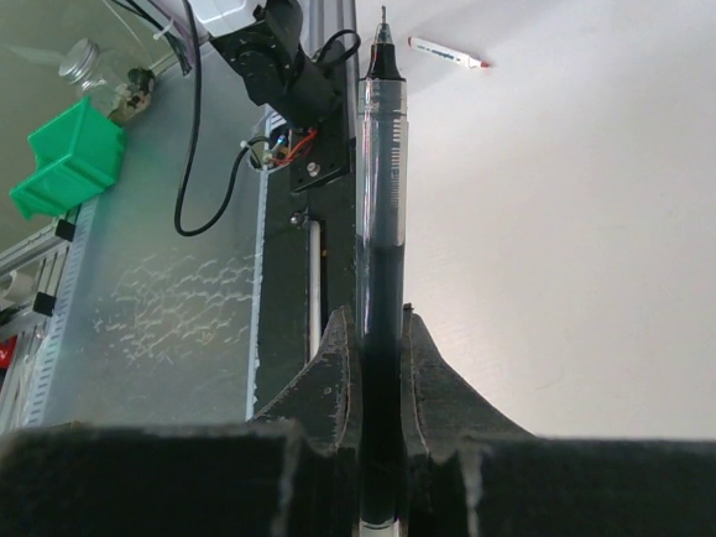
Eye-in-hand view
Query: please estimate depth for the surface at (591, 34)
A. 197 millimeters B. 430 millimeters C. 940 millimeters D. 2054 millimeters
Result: B.
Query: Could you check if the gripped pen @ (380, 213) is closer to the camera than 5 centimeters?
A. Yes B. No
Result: B.
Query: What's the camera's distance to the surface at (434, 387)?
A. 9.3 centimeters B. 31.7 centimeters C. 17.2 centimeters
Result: A.
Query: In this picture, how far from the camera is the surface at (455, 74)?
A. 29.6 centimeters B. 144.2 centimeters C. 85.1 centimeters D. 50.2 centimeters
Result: D.
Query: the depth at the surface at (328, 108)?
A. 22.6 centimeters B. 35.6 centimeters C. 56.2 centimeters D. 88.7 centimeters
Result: C.
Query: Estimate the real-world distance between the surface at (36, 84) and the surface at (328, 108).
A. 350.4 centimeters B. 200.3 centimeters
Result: B.
